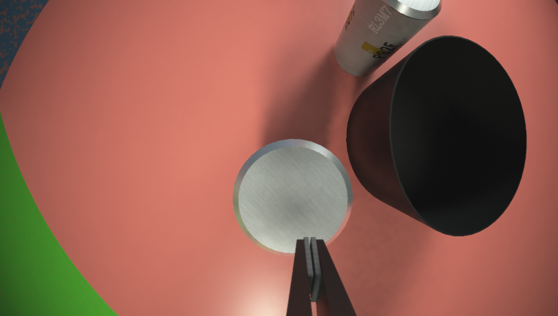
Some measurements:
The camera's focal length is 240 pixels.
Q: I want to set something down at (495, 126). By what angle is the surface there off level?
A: 90 degrees
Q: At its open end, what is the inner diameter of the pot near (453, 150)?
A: 147 mm
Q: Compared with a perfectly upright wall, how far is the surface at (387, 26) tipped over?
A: 0 degrees
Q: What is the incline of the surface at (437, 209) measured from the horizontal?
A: 90 degrees
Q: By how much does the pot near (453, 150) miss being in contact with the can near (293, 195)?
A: 31 mm
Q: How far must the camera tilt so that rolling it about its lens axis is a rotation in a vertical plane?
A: 88 degrees
